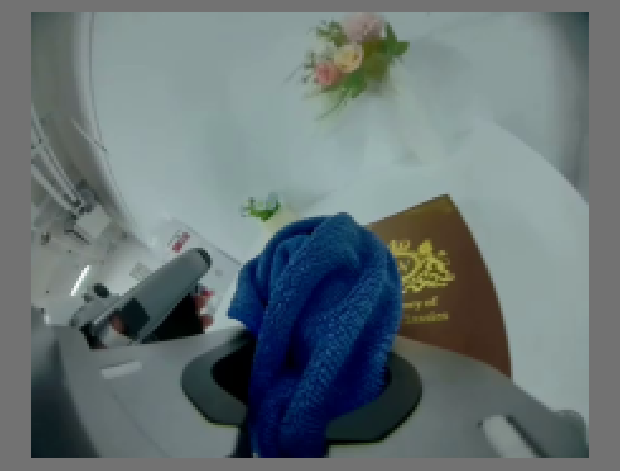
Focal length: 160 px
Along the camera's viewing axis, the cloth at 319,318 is 0.06 m out.
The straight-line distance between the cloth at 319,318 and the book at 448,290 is 0.11 m.
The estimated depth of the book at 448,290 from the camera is 0.10 m.
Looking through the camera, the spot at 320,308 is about 0.06 m away.
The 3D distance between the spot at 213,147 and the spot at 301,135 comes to 0.34 m.
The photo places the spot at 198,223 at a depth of 1.00 m.
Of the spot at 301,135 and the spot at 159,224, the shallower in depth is the spot at 301,135.
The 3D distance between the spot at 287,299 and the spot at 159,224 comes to 1.55 m.
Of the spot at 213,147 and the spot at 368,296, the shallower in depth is the spot at 368,296.
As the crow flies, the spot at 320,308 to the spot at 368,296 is 0.02 m.
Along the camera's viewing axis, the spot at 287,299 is 0.06 m out.
